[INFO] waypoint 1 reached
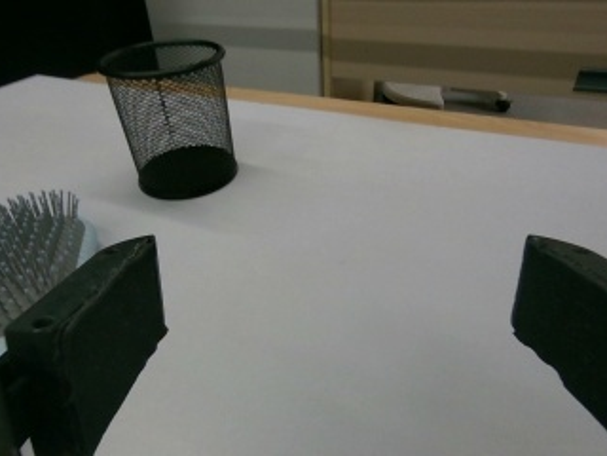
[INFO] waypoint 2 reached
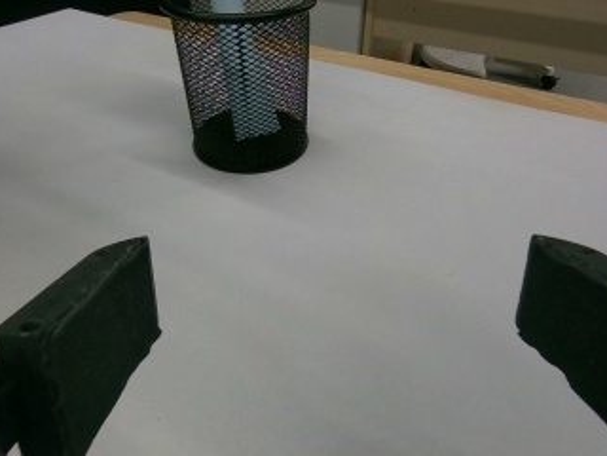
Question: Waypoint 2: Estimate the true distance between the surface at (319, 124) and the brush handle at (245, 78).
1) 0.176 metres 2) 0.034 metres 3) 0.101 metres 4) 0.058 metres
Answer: 3

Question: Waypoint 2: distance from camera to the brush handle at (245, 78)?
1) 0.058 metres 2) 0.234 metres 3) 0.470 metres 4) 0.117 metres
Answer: 2

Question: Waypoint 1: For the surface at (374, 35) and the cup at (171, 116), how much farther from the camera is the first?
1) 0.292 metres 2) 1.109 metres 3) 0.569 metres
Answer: 2

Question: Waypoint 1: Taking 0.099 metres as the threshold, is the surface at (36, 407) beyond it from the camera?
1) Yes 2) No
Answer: 2

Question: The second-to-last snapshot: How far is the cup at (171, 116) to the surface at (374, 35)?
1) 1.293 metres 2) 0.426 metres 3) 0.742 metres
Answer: 1

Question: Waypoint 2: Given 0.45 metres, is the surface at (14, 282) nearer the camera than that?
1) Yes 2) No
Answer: 1

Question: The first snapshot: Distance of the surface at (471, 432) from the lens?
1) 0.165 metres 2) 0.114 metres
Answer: 1

